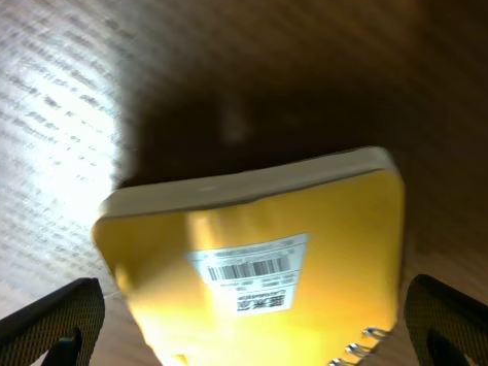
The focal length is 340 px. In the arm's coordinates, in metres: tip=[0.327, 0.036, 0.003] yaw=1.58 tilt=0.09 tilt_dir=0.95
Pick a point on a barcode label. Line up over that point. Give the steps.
Barcode label: at (275, 266)
Where the gripper would land: (249, 301)
Offset right in the picture ≈ 0.006 m
Offset up in the picture ≈ 0.016 m
Picture right, in the arm's axes = (cos(yaw), sin(yaw)) = (cos(1.58), sin(1.58)) = (-0.009, 1.000)
Picture up, in the arm's axes = (-sin(yaw), cos(yaw)) = (-1.000, -0.009)
Move = offset right × picture right + offset up × picture up = 0.006 × (-0.009, 1.000) + 0.016 × (-1.000, -0.009) = (-0.016, 0.006) m
New position = tip + move = (0.327, 0.036) + (-0.016, 0.006) = (0.311, 0.042) m
Length of the move = √((-0.016)² + 0.006²) = 0.017 m
Already lined up (within 0.02 m)? 0.017 < 0.02, so yes
